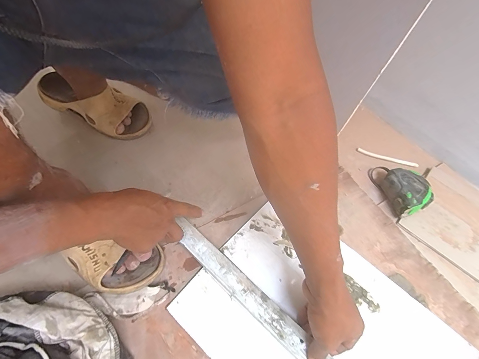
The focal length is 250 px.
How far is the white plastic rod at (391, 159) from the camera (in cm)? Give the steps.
Edges: (356, 150), (418, 166)
Physical size ≈ 15.2 cm
Apparent size = sqrt((418 - 356)^2 + (166 - 150)^2) = 64 px
Depth = focal length * physical size / apparent size = 250 * 15.2 / 64 = 59.4 cm
